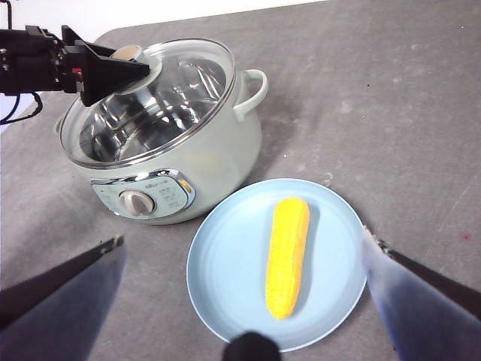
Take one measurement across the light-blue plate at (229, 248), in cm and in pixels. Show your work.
Real size: about 18.5 cm
Opposite edges: (276, 179), (276, 341)
Size in the image = 341 - 179 = 162 px
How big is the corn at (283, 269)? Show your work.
Real size: about 12.7 cm
Opposite edges: (277, 318), (294, 198)
Size in the image = sqrt((294 - 277)^2 + (318 - 198)^2) = 121 px
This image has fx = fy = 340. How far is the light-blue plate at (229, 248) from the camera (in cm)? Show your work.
Depth = focal length * real size / size in the image = 340 * 18.5 / 162 = 38.8 cm
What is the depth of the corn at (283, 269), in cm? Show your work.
Depth = focal length * real size / size in the image = 340 * 12.7 / 121 = 35.7 cm
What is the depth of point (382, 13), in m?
0.626
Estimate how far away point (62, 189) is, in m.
0.592
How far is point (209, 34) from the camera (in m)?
0.790
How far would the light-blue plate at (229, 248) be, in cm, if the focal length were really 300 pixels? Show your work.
Depth = focal length * real size / size in the image = 300 * 18.5 / 162 = 34.3 cm
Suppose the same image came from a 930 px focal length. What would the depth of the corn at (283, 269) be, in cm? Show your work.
Depth = focal length * real size / size in the image = 930 * 12.7 / 121 = 97.6 cm
